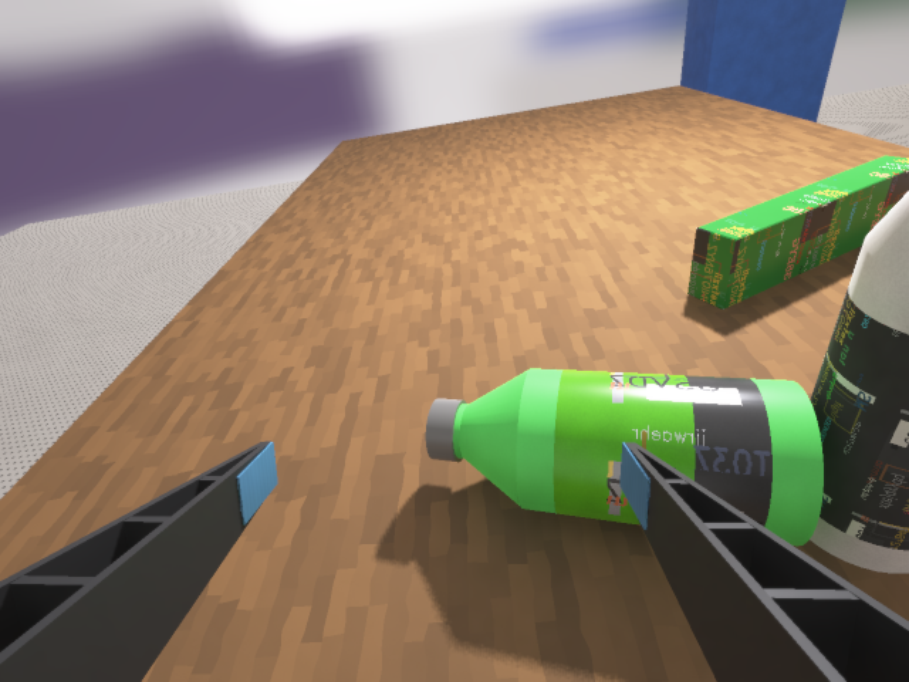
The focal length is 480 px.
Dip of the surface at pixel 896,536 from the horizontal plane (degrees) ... 90
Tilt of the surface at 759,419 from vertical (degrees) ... 71
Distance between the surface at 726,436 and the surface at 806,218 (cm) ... 25.0
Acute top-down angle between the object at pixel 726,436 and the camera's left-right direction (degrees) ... 16
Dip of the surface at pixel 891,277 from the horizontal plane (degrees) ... 90
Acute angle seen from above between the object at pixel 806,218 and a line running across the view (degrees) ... 26
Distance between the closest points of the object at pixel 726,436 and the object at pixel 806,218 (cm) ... 13.9
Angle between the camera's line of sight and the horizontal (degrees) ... 33
